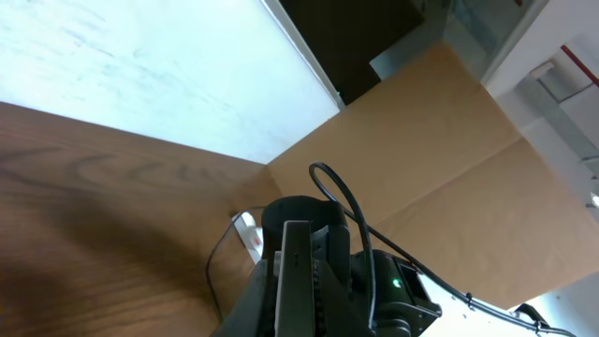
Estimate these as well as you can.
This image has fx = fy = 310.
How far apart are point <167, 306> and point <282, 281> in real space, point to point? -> roughly 460 millimetres
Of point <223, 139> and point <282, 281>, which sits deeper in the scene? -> I think point <223, 139>.
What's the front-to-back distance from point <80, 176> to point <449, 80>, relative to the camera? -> My estimate is 493 millimetres.
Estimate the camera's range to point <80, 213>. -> I'd say 417 millimetres.
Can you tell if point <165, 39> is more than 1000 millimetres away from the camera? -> No.
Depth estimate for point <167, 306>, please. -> Approximately 450 millimetres.
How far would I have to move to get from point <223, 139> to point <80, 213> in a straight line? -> The distance is about 466 millimetres.
